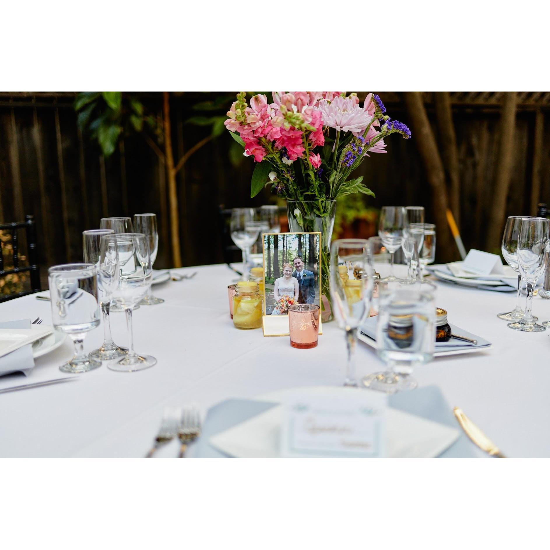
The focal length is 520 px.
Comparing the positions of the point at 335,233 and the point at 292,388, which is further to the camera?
the point at 335,233

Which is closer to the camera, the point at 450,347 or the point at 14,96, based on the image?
the point at 450,347

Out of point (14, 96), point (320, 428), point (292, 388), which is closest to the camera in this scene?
point (320, 428)

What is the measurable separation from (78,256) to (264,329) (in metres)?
3.32

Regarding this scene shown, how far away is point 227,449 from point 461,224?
168 inches

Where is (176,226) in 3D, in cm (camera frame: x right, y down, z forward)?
(-78, -38, 418)

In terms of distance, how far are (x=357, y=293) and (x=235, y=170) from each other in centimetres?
358

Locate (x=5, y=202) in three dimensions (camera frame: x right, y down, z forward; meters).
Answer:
(-2.02, -0.54, 3.92)

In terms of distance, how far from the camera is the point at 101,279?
1104mm

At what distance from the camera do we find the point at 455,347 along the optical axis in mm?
1085

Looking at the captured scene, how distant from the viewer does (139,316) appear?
1434mm

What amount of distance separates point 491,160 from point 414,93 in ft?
3.60

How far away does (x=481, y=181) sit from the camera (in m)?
4.48

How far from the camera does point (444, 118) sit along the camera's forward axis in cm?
407

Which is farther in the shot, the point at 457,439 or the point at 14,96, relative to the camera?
the point at 14,96

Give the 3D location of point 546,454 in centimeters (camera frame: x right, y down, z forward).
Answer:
(38, 25, 74)

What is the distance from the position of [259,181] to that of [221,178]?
9.87 ft

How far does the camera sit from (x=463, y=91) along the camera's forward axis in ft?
13.9

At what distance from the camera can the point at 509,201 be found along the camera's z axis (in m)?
4.54

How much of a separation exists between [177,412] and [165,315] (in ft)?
2.25

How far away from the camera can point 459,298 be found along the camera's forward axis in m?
1.59

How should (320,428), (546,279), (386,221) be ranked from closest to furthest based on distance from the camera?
(320,428)
(546,279)
(386,221)

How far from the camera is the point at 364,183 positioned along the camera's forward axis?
182 inches
